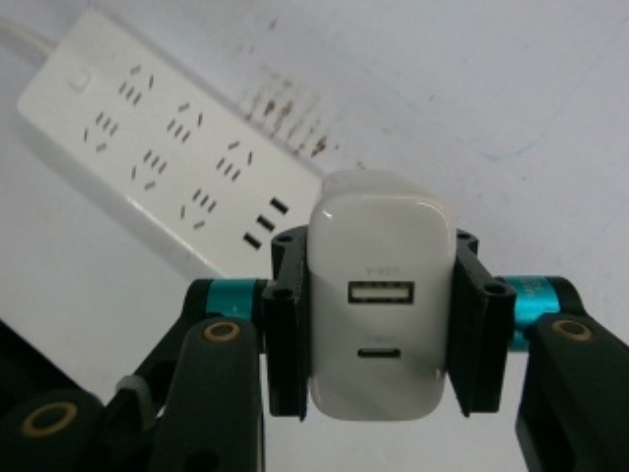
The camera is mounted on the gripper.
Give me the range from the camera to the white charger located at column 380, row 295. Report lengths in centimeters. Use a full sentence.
The estimated depth of the white charger located at column 380, row 295 from the camera is 9.2 cm.
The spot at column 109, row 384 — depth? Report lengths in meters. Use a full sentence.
In camera coordinates, the spot at column 109, row 384 has a depth of 0.303 m.
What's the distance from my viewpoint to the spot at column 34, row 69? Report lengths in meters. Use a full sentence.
Measured from the camera, the spot at column 34, row 69 is 0.312 m away.
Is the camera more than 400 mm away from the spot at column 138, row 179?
no
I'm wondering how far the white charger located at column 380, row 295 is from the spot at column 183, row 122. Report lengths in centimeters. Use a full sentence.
The Euclidean distance from the spot at column 183, row 122 to the white charger located at column 380, row 295 measures 22.7 cm.
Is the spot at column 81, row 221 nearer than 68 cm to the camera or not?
yes
